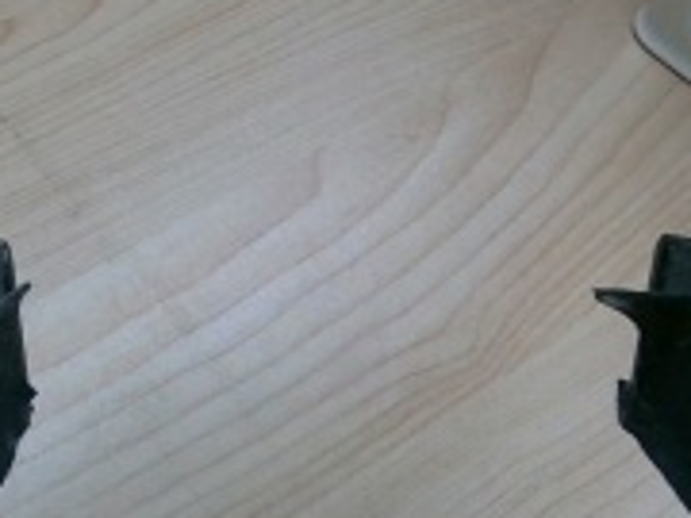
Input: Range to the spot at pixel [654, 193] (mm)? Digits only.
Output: 260
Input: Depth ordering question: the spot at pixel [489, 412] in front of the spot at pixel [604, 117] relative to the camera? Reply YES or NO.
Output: YES.
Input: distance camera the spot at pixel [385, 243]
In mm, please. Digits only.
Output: 235
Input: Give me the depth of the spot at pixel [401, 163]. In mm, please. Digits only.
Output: 251
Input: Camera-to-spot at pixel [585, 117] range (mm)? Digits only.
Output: 273
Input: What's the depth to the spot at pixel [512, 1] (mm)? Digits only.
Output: 299
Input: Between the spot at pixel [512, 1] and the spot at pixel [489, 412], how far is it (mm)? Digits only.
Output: 156
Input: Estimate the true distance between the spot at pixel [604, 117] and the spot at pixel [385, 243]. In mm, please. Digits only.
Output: 90
